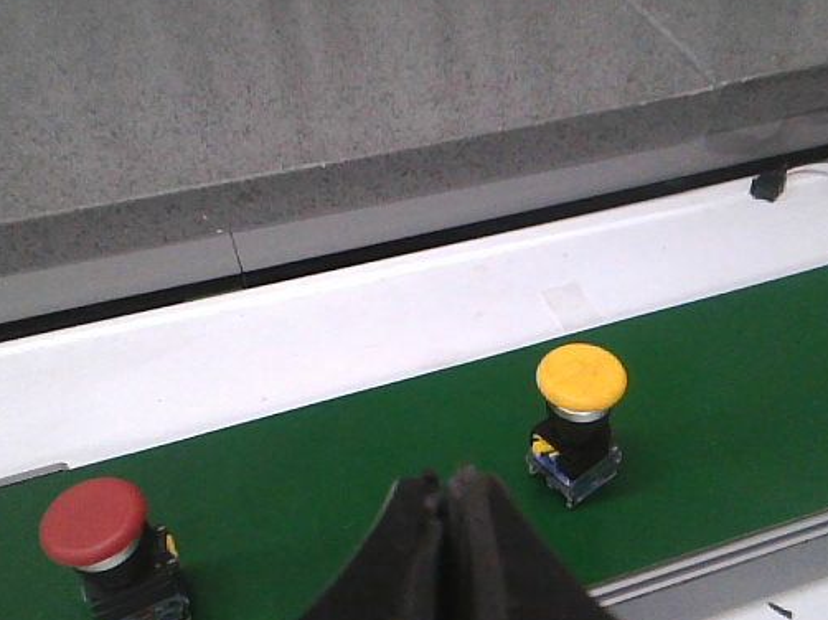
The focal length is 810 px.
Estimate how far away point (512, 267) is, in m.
0.61
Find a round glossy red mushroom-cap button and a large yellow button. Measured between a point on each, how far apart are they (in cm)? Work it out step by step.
Round glossy red mushroom-cap button: pixel (93, 521), depth: about 30.4 cm
Large yellow button: pixel (581, 376), depth: about 34.3 cm
Difference in the image plane: about 19.6 cm
Depth difference = 34.3 - 30.4 = 3.9 cm
Straight-line distance = sqrt(difference in the image plane^2 + depth difference^2) = sqrt(19.6^2 + 3.9^2) = 20.0 cm
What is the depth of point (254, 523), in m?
0.39
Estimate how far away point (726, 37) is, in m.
0.65
